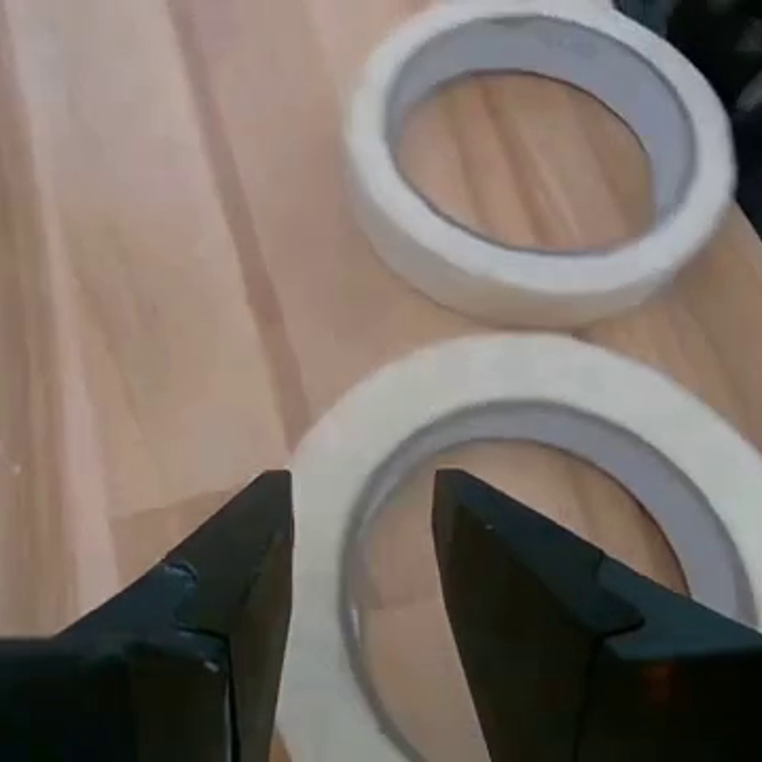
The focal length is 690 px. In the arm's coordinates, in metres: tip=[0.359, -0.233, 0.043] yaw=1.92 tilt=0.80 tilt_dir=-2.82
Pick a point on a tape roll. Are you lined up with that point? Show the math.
Tape roll: pixel (570, 41)
Where the gripper would land if lowered vertically: (352, 553)
Offset right in the picture ~ 0.067 m
Offset up in the picture ~ 0.146 m
Picture right, in the arm's axes = (cos(yaw), sin(yaw)) = (cos(1.92), sin(1.92)) = (-0.342, 0.940)
Picture up, in the arm's axes = (-sin(yaw), cos(yaw)) = (-0.940, -0.342)
Move = offset right * picture right + offset up * picture up = 0.067 * (-0.342, 0.940) + 0.146 * (-0.940, -0.342) = (-0.160, 0.013) m
Target = tip + move = (0.359, -0.233) + (-0.160, 0.013) = (0.199, -0.220) m
Length of the move = sqrt((-0.160)**2 + 0.013**2) = 0.161 m
Lined up (within 0.02 m)? 0.161 >= 0.02, so no
